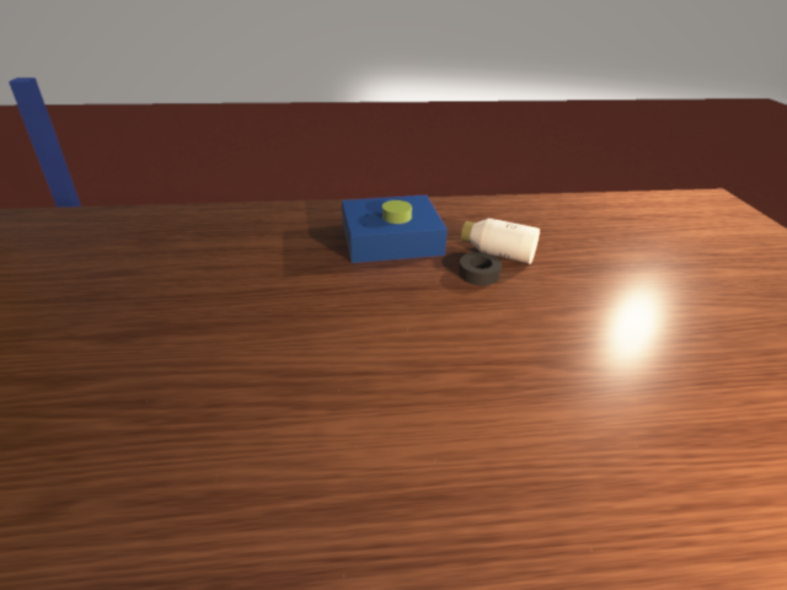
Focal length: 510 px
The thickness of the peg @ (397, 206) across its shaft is 1.7 in.
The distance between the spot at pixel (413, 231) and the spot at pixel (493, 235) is 4.4 in.
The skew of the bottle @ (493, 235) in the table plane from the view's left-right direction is 24 degrees.
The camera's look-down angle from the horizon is 35 degrees.
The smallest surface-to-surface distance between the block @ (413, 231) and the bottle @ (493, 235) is 1.0 in.
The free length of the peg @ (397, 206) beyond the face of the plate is 0.7 in.
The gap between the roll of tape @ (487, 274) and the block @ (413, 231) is 1.5 in.
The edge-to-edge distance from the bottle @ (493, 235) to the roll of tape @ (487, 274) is 0.5 in.
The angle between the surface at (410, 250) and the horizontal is 90 degrees.
